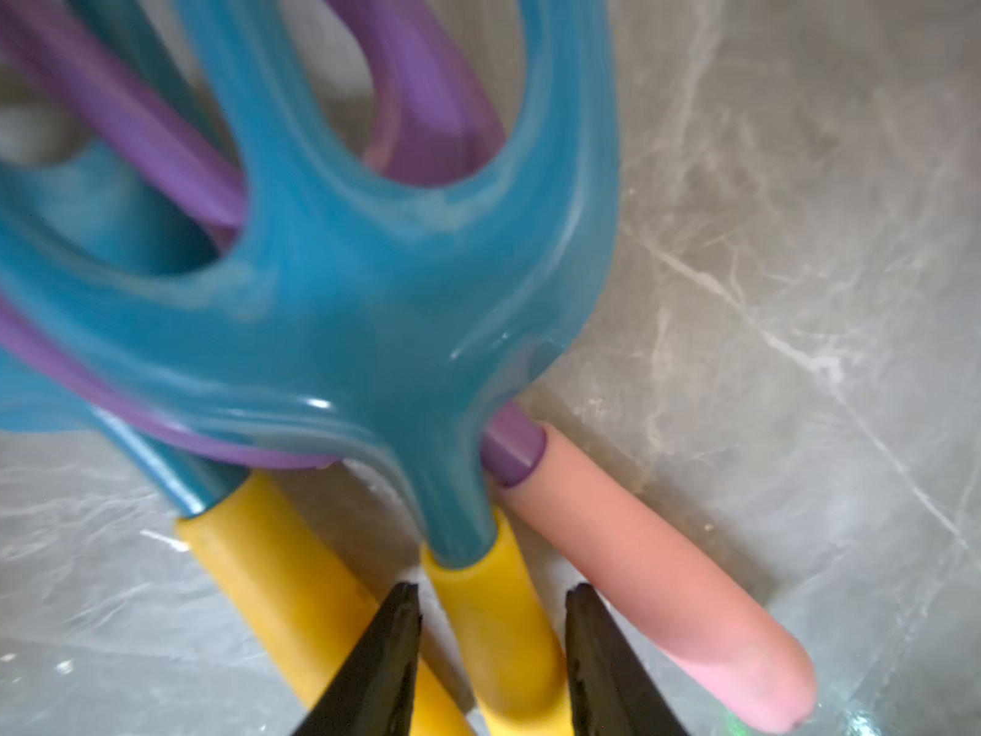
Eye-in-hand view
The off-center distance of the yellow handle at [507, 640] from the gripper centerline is 4 mm to the right.
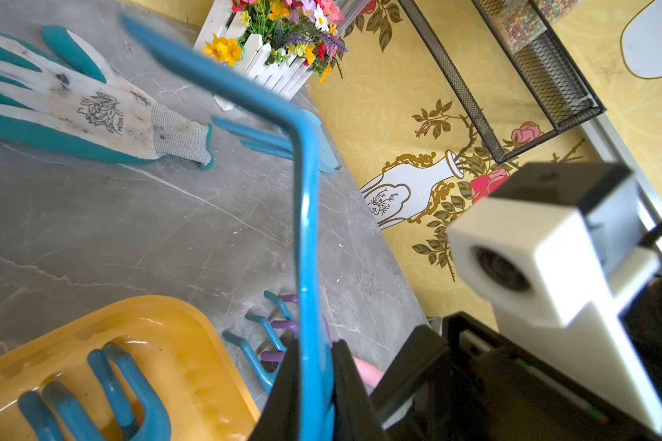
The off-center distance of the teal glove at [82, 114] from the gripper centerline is 215 mm to the left.
